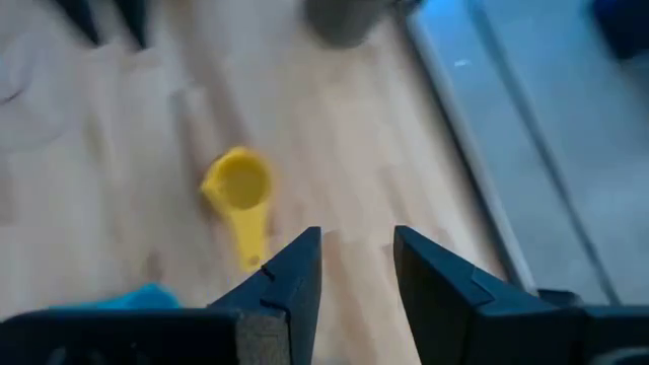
The side of the gripper that the yellow measuring cup is on is the left.
The z-distance from the camera to the yellow measuring cup is 41.4 centimeters.
